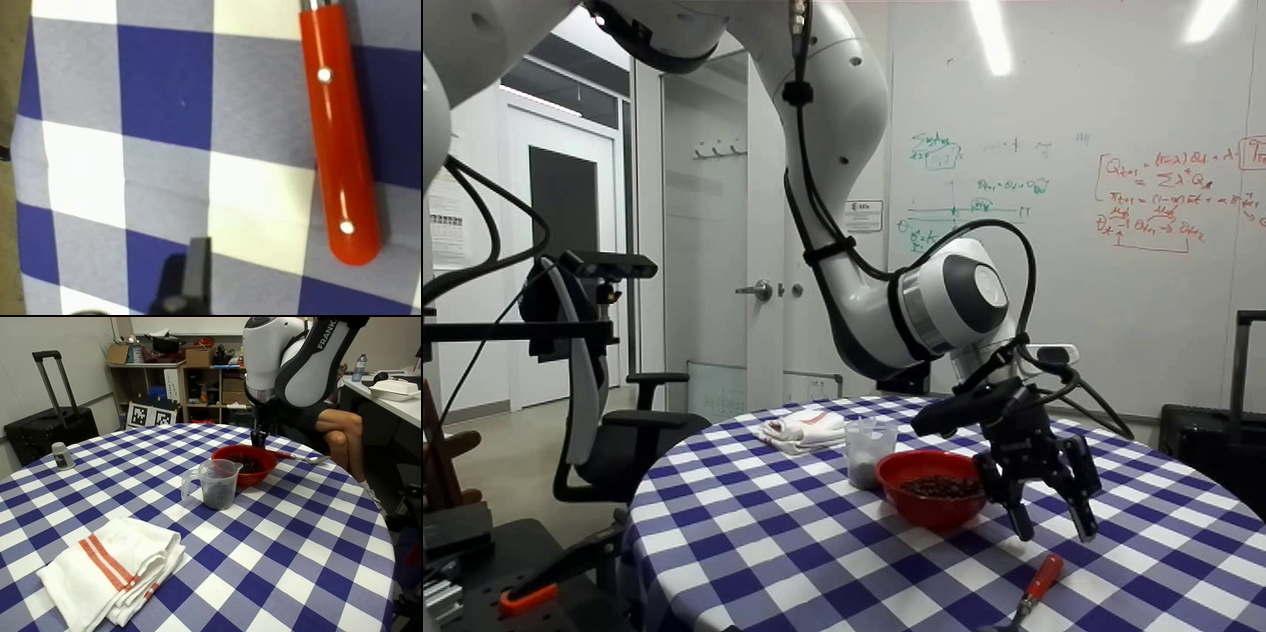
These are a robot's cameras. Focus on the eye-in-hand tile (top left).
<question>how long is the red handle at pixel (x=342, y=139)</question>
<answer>That's around 3.3 inches.</answer>
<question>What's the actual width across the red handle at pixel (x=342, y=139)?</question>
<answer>0.6 inches wide.</answer>
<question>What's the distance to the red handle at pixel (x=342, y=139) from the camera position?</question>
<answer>It's 6.6 inches away.</answer>
